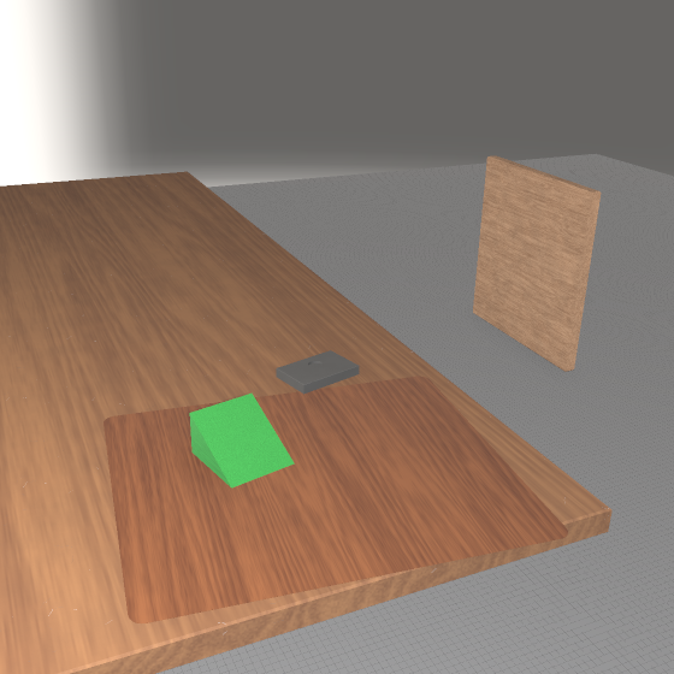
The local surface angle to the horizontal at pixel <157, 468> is 0 deg.
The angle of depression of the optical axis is 24 deg.
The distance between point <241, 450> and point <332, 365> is 23.6 centimeters.
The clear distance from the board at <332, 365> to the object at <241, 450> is 10.5 centimeters.
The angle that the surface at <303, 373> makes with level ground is 1 deg.
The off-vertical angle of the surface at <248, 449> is 60 deg.
